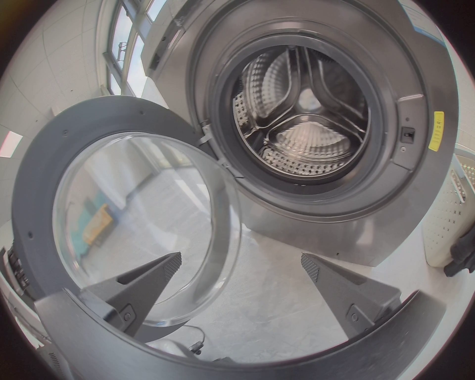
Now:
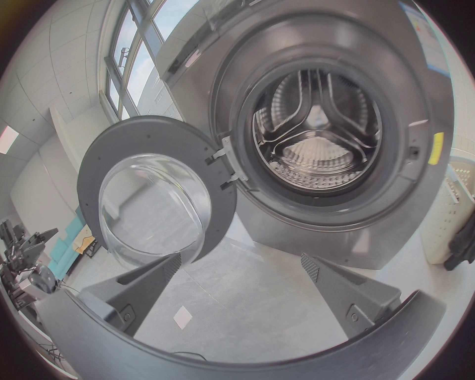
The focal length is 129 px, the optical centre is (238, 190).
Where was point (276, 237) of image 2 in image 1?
[267, 225]
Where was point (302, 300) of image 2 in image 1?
[290, 290]
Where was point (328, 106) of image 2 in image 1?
[320, 89]
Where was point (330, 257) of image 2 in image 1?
[320, 248]
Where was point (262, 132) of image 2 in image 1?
[254, 118]
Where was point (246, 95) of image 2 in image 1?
[216, 82]
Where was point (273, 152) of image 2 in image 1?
[267, 138]
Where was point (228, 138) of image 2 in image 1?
[209, 125]
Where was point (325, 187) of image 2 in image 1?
[313, 174]
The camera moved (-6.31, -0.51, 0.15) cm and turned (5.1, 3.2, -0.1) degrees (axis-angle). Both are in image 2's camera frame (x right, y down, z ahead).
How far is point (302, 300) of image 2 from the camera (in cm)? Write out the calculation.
Match in image 1: (290, 290)
Lens distortion: too large to triangulate
Depth ≈ 33.8 cm
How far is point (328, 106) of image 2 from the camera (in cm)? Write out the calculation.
Match in image 1: (320, 89)
Lens distortion: too large to triangulate
Depth ≈ 31.7 cm
